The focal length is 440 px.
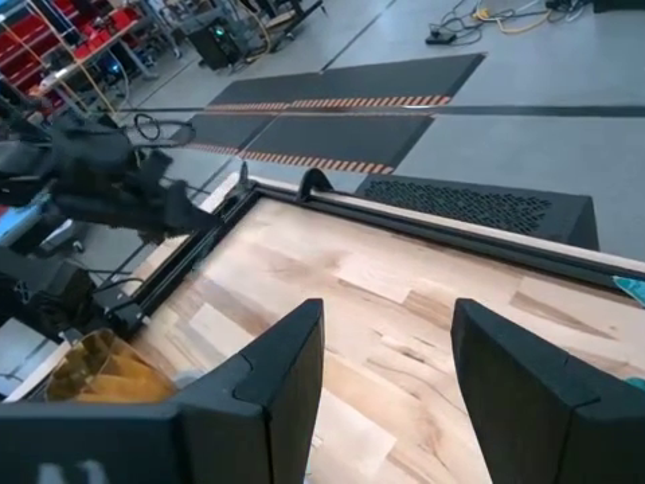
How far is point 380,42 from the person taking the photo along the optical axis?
3889mm

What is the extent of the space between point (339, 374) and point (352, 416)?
5.6 centimetres

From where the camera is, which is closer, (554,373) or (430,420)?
(554,373)

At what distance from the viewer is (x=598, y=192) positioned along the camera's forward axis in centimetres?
160.9

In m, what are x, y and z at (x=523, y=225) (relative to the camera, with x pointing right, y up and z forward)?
(0.413, 0.034, 0.868)

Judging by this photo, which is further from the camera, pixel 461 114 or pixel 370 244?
pixel 461 114

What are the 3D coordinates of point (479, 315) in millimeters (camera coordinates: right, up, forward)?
(33, -16, 90)

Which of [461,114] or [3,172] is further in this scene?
[461,114]

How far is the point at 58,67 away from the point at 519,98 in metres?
5.666

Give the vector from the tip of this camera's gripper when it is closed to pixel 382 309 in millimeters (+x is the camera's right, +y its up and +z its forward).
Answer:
(59, -65, 431)

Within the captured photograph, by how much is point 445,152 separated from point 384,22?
2502mm

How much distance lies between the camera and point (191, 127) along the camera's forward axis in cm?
479.4

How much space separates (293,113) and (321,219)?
319.3 centimetres

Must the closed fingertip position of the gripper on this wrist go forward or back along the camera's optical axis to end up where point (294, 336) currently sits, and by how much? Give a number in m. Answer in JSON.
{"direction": "back", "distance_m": 0.025}

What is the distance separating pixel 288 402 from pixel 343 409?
0.428 m

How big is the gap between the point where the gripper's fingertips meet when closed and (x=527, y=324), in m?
0.381

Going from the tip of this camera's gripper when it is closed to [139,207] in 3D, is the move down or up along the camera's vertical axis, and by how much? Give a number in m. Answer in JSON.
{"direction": "up", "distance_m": 0.064}

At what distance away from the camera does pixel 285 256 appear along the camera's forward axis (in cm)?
71.7

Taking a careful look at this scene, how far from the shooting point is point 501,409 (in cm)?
7.8

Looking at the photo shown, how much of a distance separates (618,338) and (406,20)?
13.630 feet

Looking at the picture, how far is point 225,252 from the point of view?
82.2 cm

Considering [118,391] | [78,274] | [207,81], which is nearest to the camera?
[118,391]

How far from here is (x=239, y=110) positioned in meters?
4.481

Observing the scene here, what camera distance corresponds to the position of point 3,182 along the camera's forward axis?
520mm

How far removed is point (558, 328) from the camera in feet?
1.349

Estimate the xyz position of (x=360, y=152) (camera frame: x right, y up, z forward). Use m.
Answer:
(0.247, 0.561, 2.742)

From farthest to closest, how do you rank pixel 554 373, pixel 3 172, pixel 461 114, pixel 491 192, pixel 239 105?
pixel 239 105
pixel 461 114
pixel 491 192
pixel 3 172
pixel 554 373
